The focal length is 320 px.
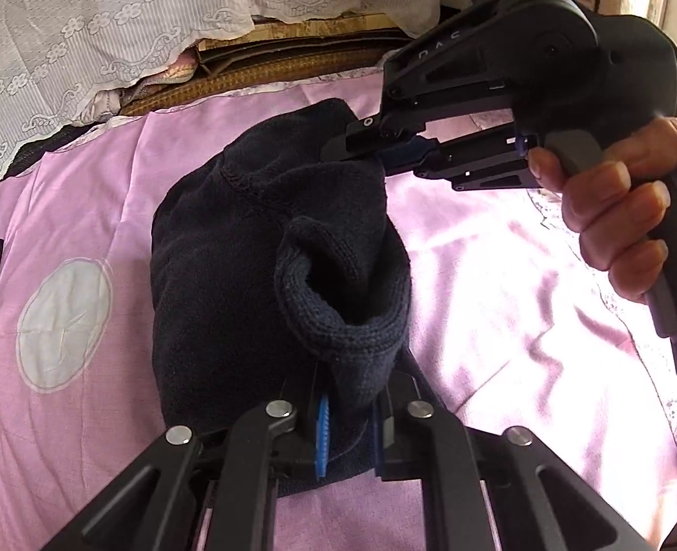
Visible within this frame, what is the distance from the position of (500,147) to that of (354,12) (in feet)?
1.992

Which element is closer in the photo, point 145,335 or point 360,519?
point 360,519

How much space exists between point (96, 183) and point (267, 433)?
0.461 m

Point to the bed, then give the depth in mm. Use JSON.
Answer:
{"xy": [91, 176], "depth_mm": 353}

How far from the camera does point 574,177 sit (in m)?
0.087

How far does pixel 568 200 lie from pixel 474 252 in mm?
197

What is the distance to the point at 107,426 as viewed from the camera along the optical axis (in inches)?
7.20

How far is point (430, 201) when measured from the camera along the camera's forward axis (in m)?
0.326

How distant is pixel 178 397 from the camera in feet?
0.416

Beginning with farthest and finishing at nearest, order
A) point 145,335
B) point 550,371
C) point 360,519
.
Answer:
point 145,335, point 550,371, point 360,519

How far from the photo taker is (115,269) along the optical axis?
0.274m

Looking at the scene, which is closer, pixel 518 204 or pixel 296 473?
pixel 296 473

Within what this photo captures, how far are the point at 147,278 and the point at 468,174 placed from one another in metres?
0.286

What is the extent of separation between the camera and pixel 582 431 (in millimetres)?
174

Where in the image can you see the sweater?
[248,259]

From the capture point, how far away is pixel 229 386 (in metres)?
0.124

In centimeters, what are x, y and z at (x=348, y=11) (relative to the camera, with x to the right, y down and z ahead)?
(1.7, -54.9, 50.2)

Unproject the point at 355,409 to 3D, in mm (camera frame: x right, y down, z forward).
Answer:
(5, 38, 85)

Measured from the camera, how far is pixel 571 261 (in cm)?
27.4
